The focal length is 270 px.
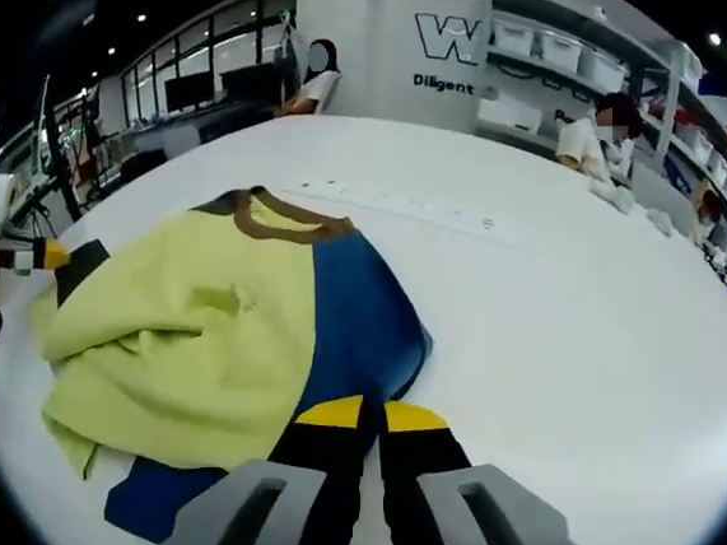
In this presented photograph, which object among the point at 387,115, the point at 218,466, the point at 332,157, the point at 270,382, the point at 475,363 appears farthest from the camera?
the point at 387,115

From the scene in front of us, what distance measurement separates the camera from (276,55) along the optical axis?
1685 mm

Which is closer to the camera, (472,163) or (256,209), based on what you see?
(256,209)

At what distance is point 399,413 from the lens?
9.1cm

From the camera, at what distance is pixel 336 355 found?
0.14 m

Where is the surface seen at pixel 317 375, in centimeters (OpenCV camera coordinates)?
(-2.4, 5.3, 13.0)

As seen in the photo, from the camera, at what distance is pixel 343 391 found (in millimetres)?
121

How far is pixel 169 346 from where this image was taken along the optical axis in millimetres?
132

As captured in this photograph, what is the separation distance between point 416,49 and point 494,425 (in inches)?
101.03

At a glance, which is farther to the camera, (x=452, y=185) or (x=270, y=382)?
(x=452, y=185)

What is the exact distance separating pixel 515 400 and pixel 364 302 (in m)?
0.11

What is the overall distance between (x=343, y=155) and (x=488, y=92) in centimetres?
179.1

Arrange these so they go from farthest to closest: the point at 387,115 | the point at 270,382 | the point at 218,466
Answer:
the point at 387,115
the point at 270,382
the point at 218,466

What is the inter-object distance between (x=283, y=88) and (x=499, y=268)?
2.49 metres

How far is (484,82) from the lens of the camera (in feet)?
4.16

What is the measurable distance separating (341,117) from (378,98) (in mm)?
1672

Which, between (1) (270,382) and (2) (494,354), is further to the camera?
(2) (494,354)

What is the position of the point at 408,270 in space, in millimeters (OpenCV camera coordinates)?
(35, -1, 212)

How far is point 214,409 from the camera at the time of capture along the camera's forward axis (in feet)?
0.34

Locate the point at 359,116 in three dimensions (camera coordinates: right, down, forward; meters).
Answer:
(-0.040, -1.454, 2.204)

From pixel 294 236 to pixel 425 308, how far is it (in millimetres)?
126

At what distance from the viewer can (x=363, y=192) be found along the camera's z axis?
31.7 cm

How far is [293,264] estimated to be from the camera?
0.20 m
